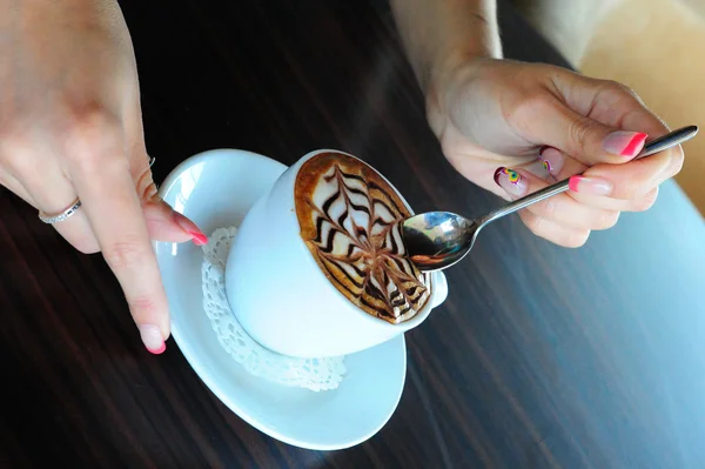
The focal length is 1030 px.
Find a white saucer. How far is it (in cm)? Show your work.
Pixel: (229, 380)
Edge pixels: (170, 173), (342, 448)
Apparent size = √((342 - 170)² + (448 - 173)²) = 324 px
Physical size ≈ 15.7 cm
Distance from the camera = focal length × physical size / apparent size = 1030 × 15.7 / 324 = 49.9 cm
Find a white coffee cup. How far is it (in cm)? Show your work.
Pixel: (299, 286)
Edge pixels: (237, 229), (369, 347)
Apparent size = √((369 - 237)² + (347 - 229)²) = 177 px
Physical size ≈ 8.0 cm
Distance from the camera = focal length × physical size / apparent size = 1030 × 8.0 / 177 = 46.6 cm
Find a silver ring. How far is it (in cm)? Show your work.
Pixel: (61, 214)
Edge pixels: (41, 220), (80, 206)
Apparent size = √((80 - 41)² + (220 - 206)²) = 41 px
Physical size ≈ 1.8 cm
Distance from the camera = focal length × physical size / apparent size = 1030 × 1.8 / 41 = 45.2 cm
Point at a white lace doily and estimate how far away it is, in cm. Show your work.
Pixel: (244, 342)
Edge pixels: (203, 246), (314, 390)
Apparent size = √((314 - 203)² + (390 - 246)²) = 182 px
Physical size ≈ 8.9 cm
Distance from the camera = focal length × physical size / apparent size = 1030 × 8.9 / 182 = 50.4 cm
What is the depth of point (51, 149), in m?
0.418
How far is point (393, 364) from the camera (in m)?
0.520
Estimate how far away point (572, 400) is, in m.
0.589
